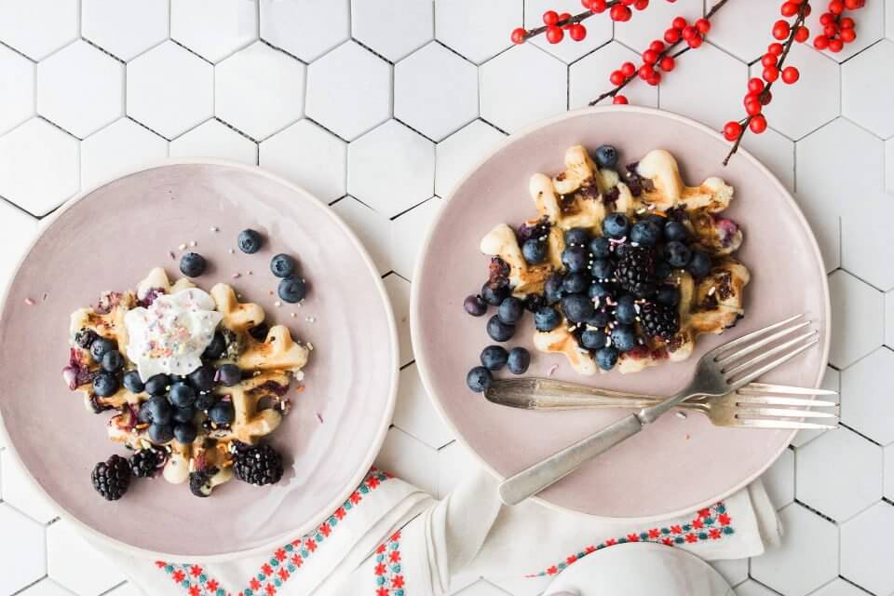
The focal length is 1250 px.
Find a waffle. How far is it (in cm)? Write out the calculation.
Position in the image: (633, 201)
Endpoints: (497, 225), (747, 281)
Apparent span = sqrt((747 - 497)**2 + (281 - 225)**2) = 256 px
Real span ~ 14.1 cm
Distance from the camera = focal length * real span / apparent span = 1250 * 14.1 / 256 = 68.8 cm
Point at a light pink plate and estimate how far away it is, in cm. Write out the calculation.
Position in the image: (669, 441)
Endpoints: (487, 159), (741, 486)
Apparent span = sqrt((741 - 487)**2 + (486 - 159)**2) = 414 px
Real span ~ 23.5 cm
Distance from the camera = focal length * real span / apparent span = 1250 * 23.5 / 414 = 71.0 cm
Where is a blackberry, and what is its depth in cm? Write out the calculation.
Position in the image: (636, 271)
Endpoints: (634, 246), (639, 297)
Apparent span = sqrt((639 - 634)**2 + (297 - 246)**2) = 51 px
Real span ~ 2.7 cm
Distance from the camera = focal length * real span / apparent span = 1250 * 2.7 / 51 = 66.2 cm
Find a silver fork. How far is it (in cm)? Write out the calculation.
Position in the image: (719, 408)
Endpoints: (484, 394), (836, 411)
Apparent span = sqrt((836 - 484)**2 + (411 - 394)**2) = 352 px
Real span ~ 19.7 cm
Distance from the camera = focal length * real span / apparent span = 1250 * 19.7 / 352 = 70.0 cm
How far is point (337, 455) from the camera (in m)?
0.73
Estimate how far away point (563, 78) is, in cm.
73.1
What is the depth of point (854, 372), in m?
0.73
